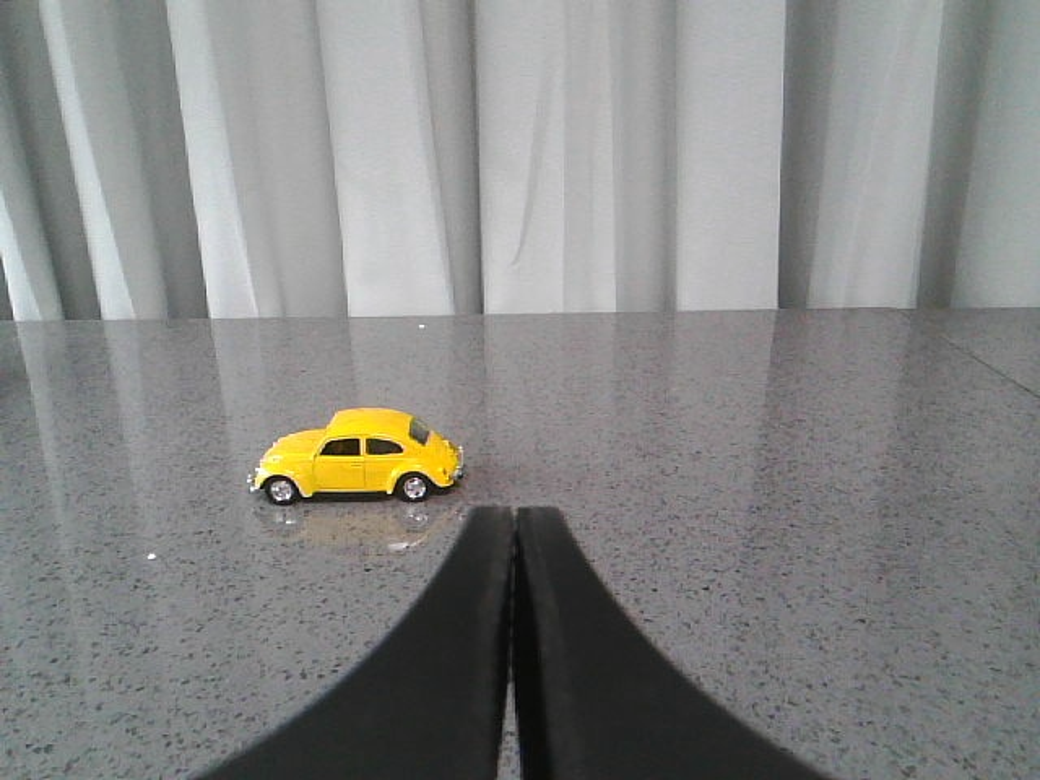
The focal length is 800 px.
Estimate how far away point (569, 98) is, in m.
0.678
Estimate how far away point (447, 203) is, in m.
0.732
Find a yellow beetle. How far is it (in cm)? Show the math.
Pixel: (369, 450)
Endpoints: (263, 456), (461, 454)
Span in pixels = √((461 - 263)² + (456 - 454)²) = 198 px
Physical span ≈ 10.4 cm
Depth = focal length · physical span / span in pixels = 800 · 10.4 / 198 = 42.0 cm
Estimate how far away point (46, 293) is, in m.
0.768
